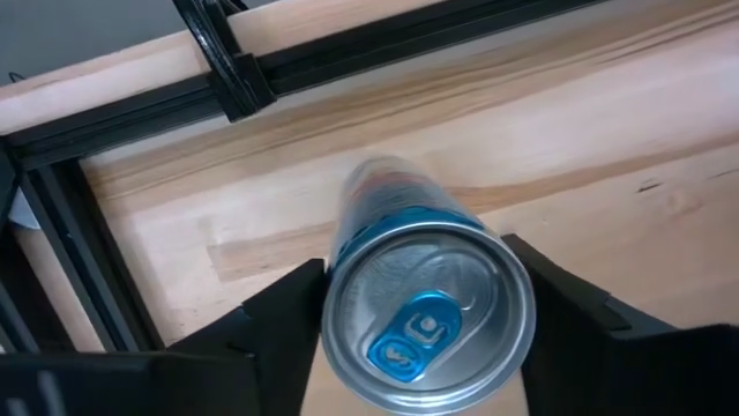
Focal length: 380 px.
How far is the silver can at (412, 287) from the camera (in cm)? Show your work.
Actual size ≈ 4.8 cm
Edges: (331, 277), (534, 303)
Size in pixels = sqrt((534 - 331)^2 + (303 - 277)^2) = 205 px
Depth = focal length * actual size / size in pixels = 380 * 4.8 / 205 = 8.9 cm
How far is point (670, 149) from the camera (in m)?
0.212
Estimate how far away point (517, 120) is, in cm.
20.6
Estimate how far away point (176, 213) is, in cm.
21.4
